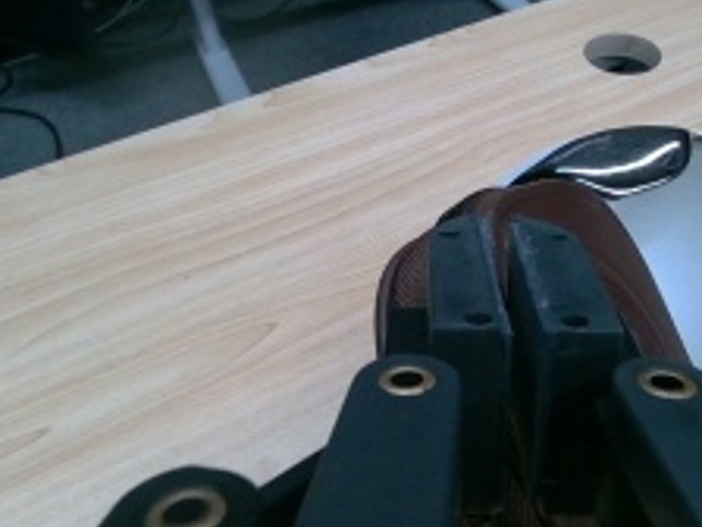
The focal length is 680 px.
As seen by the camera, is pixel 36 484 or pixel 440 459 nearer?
pixel 440 459

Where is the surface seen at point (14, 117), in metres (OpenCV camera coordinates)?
(-0.768, -0.337, 1.644)

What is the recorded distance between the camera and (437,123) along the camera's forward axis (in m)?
0.395

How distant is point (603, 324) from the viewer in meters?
0.076

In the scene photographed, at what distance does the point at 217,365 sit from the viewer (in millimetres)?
301

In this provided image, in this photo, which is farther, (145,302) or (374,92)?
(374,92)

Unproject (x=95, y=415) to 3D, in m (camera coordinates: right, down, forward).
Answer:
(-0.103, 0.062, 0.293)

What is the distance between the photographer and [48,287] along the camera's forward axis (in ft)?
1.132

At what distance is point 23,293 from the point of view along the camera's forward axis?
1.129 ft

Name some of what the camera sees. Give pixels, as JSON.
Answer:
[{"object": "pouch", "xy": [618, 287]}]

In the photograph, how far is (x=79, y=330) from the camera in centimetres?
32.5

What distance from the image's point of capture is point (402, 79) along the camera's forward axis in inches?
16.92

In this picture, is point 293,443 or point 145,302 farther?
point 145,302

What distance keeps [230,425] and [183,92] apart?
4.900 feet

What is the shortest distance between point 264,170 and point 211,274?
77 millimetres

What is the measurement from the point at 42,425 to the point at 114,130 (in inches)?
54.83

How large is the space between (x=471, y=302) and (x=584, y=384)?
0.054 feet

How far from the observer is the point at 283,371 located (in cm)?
29.5
